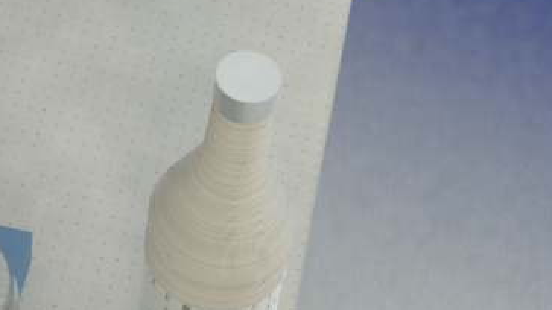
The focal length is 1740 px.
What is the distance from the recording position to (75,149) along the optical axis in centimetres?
112.2

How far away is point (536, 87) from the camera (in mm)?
2162

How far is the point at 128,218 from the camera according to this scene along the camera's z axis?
1.098 m

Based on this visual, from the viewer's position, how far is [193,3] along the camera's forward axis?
1.204 meters
